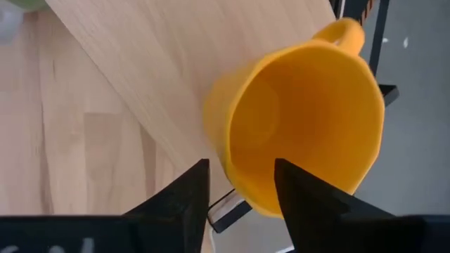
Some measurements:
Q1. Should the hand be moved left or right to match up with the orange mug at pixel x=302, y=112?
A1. I'd say right.

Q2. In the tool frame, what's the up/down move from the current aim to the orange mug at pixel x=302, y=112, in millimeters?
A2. A correction of 6mm up.

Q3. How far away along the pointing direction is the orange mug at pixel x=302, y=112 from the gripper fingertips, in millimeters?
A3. Approximately 70mm.

